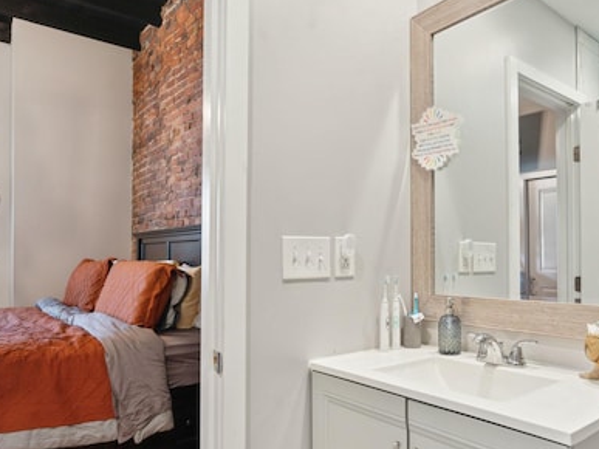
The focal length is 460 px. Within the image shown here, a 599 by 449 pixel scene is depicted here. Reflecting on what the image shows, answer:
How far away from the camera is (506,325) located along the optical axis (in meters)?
1.31

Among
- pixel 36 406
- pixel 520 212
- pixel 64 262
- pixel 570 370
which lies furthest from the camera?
pixel 64 262

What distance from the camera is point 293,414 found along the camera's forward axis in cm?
130

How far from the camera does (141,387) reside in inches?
87.3

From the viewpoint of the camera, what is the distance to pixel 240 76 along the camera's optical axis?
4.26 ft

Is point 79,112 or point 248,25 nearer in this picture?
point 248,25

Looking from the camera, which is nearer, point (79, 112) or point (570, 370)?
point (570, 370)

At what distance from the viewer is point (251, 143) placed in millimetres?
1305

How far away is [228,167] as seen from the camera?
1.26 meters

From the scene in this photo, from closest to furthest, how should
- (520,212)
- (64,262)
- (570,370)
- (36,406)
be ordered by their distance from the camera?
(570,370), (520,212), (36,406), (64,262)

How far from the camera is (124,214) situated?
4.55 metres

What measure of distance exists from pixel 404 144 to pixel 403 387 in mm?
903

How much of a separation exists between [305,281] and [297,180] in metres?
0.30

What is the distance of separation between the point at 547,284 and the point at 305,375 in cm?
75

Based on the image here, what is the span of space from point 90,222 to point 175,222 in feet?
4.04

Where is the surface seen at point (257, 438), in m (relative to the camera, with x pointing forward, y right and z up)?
(1.24, -0.11, -0.59)

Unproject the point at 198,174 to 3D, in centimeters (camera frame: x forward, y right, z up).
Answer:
(327, -66, 33)

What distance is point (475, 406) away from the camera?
34.5 inches

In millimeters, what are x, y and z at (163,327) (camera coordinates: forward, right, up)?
(2637, -746, -581)

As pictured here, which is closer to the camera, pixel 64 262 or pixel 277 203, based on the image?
pixel 277 203

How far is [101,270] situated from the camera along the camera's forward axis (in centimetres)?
353

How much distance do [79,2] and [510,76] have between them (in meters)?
3.71

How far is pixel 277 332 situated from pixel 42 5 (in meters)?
4.27
